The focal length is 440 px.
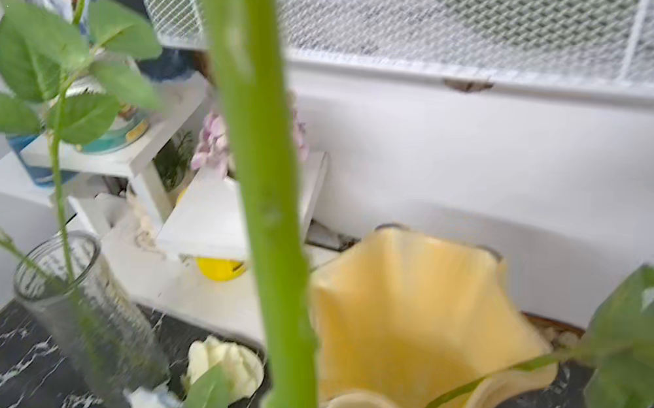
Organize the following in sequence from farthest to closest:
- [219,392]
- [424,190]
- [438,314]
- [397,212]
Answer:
1. [397,212]
2. [424,190]
3. [219,392]
4. [438,314]

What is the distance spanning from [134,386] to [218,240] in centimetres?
17.8

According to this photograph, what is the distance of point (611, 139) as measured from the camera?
1.236 feet

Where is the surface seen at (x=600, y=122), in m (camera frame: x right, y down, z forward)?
(0.222, -0.063, 0.372)

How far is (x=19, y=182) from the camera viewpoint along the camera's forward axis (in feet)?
1.803

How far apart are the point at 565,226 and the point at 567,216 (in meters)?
0.012

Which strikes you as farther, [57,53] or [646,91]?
[57,53]

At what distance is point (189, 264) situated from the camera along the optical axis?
0.613 meters

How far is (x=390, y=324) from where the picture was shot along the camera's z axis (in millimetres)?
338

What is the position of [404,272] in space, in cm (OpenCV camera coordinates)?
(5.5, 4.6, 32.4)

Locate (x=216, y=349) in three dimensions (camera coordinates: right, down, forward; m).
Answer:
(-0.122, 0.147, 0.473)

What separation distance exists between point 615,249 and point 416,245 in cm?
24.2

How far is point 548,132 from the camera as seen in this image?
0.398 m

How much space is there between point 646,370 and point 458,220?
33.7cm

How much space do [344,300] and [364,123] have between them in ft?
0.746

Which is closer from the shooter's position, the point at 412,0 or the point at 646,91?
the point at 646,91

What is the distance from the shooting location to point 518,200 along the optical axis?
45.2cm

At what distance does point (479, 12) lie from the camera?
0.810ft

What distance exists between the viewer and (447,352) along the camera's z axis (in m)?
0.331

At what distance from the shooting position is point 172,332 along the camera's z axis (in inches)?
21.73

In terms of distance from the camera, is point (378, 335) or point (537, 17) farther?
point (378, 335)

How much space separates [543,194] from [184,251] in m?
0.357

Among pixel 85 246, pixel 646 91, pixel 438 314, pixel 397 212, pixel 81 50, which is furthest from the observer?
pixel 397 212
